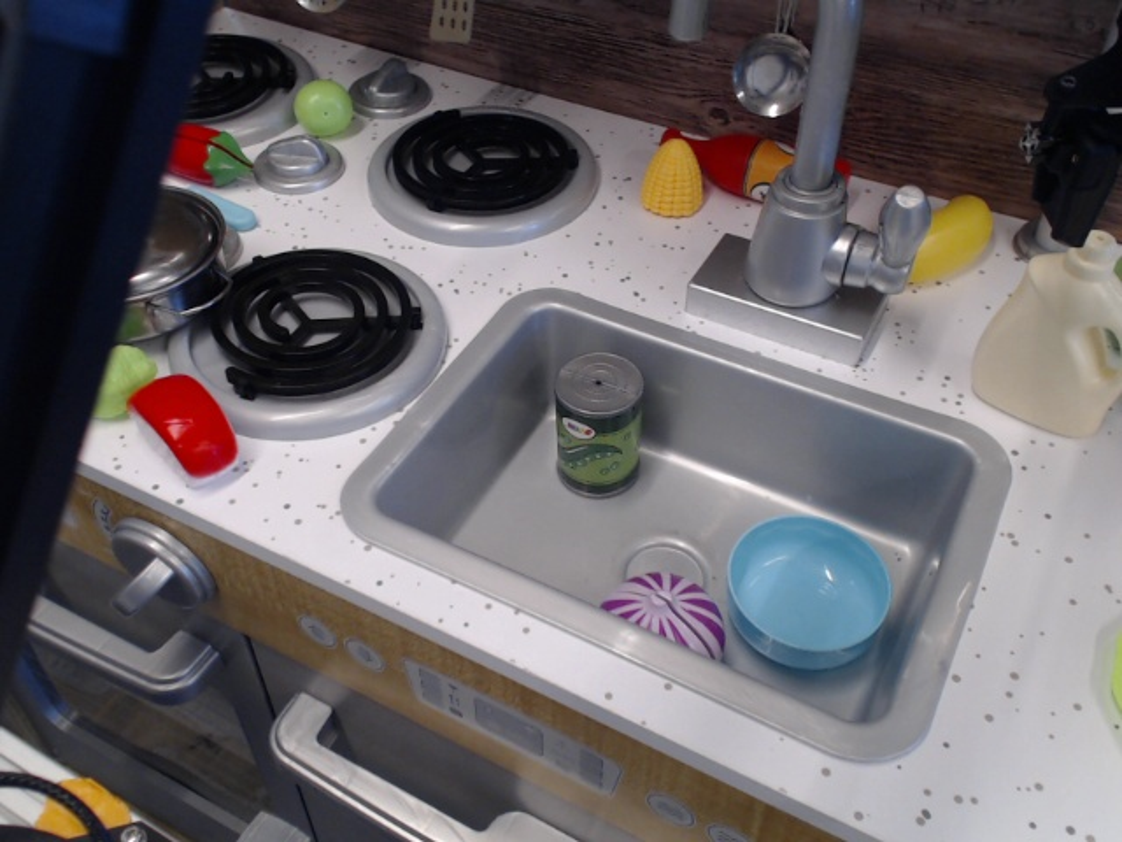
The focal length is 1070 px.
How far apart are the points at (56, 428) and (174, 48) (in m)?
0.052
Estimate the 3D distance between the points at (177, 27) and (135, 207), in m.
0.022
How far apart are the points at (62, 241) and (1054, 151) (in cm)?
33.1
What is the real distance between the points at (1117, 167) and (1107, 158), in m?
0.007
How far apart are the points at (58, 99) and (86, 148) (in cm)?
0.6
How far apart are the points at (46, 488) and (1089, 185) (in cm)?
34.0
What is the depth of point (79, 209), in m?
0.120
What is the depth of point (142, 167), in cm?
12.2
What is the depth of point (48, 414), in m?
0.135
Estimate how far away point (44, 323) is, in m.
0.126
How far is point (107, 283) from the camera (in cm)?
12.8
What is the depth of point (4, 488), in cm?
13.8
